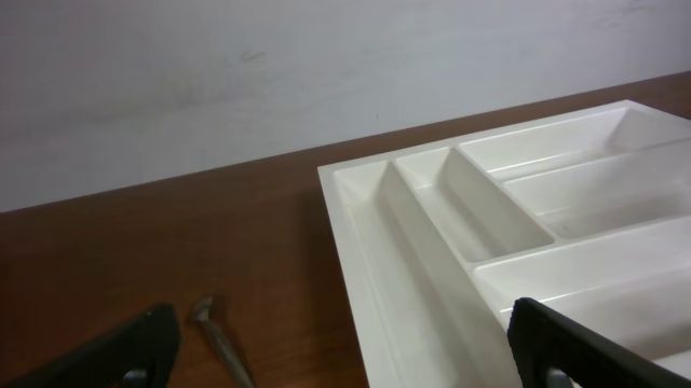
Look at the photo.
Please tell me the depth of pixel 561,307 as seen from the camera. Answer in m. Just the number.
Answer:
0.278
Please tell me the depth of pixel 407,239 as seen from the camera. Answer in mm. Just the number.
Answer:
376
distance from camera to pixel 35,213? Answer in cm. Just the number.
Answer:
55.7
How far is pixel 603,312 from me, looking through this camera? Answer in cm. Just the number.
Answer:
27.0
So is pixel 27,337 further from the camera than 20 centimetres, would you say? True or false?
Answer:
True.
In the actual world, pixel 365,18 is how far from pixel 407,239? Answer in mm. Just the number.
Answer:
362
